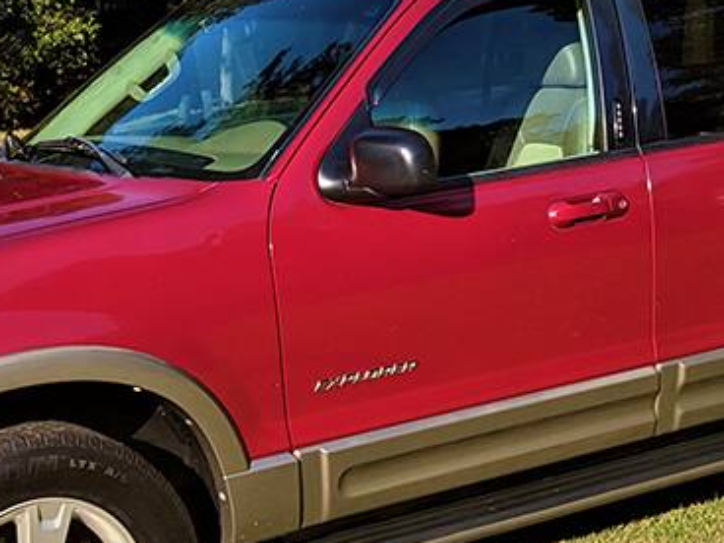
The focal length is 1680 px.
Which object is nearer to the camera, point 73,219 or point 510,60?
point 73,219

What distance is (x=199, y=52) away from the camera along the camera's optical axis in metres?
5.26

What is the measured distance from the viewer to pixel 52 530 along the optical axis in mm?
4032

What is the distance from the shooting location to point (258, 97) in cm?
482

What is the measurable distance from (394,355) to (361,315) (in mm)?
157

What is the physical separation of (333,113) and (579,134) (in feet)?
2.81

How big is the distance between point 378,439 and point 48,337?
100 cm

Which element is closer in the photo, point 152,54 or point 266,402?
point 266,402

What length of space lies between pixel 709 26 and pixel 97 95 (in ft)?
6.46

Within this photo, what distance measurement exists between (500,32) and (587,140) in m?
0.41

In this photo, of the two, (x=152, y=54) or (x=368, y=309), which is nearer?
(x=368, y=309)

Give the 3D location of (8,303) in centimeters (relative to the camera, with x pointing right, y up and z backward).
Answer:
(-84, -8, -397)

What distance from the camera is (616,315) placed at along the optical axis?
16.2 feet

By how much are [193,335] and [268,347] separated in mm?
212

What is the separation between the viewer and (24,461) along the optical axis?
13.0 ft

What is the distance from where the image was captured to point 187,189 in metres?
4.40

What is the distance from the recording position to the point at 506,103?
195 inches

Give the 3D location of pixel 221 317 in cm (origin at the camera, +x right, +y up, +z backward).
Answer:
(-36, -12, -426)

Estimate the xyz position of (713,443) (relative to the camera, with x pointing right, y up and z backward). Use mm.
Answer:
(1097, -539, -5328)

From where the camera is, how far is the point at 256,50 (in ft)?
16.5

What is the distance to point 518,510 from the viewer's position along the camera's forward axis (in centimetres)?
480
